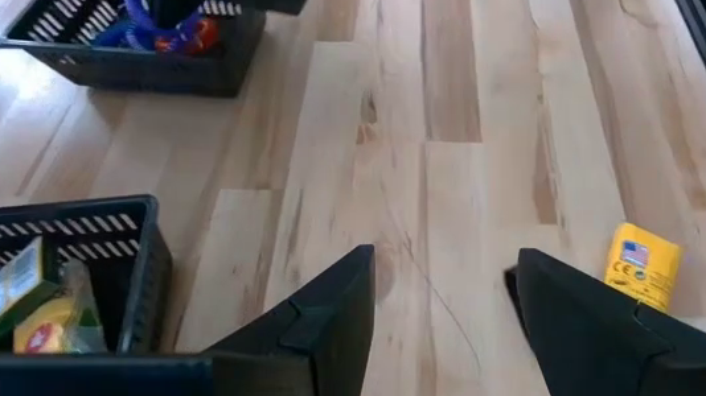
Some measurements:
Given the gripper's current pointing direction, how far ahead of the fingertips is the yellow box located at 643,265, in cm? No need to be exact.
About 11 centimeters
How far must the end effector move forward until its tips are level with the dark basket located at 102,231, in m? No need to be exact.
About 0.12 meters
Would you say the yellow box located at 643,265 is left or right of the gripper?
Right
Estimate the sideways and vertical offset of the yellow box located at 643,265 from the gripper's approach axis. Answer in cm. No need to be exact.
Right 12 centimeters; down 6 centimeters
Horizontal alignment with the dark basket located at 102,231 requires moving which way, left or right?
Left
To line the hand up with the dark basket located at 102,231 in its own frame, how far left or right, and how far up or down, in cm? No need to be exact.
Left 18 centimeters; down 4 centimeters
